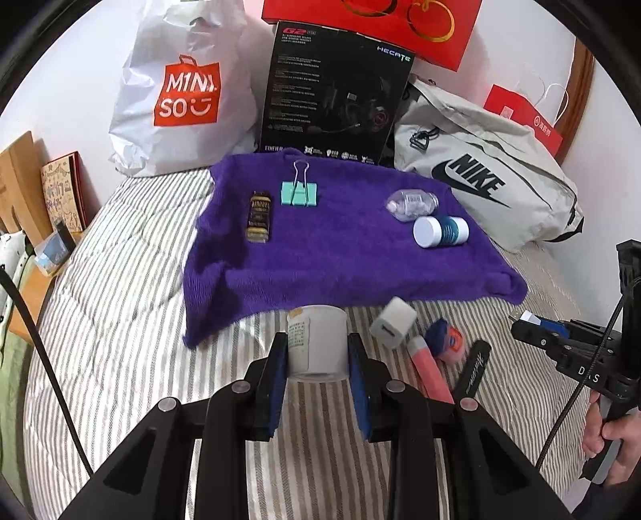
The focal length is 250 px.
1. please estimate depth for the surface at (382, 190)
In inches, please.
approximately 13.1 in
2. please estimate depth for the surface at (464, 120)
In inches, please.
approximately 11.2 in
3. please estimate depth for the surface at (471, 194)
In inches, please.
approximately 12.7 in
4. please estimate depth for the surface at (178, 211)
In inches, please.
approximately 9.8 in
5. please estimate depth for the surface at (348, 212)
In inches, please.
approximately 11.3 in
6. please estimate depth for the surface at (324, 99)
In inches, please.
approximately 11.6 in
